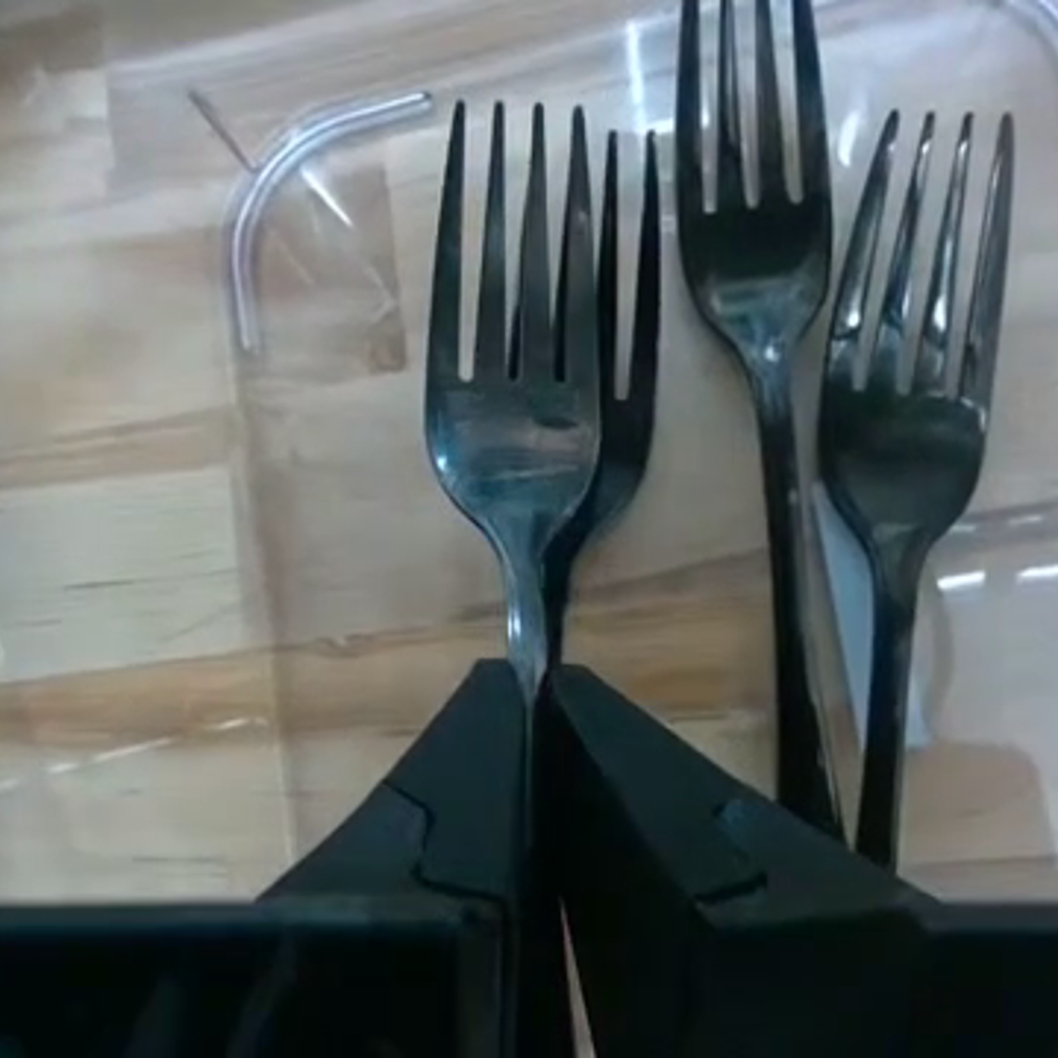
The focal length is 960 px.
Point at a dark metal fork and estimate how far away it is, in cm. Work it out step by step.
Pixel: (903, 436)
Endpoints: (824, 475), (970, 493)
Apparent size = √((970 - 824)² + (493 - 475)²) = 147 px
Physical size ≈ 2.0 cm
Distance = focal length × physical size / apparent size = 960 × 2.0 / 147 = 13.1 cm
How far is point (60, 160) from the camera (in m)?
0.18
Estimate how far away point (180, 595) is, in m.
0.17
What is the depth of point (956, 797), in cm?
13.6
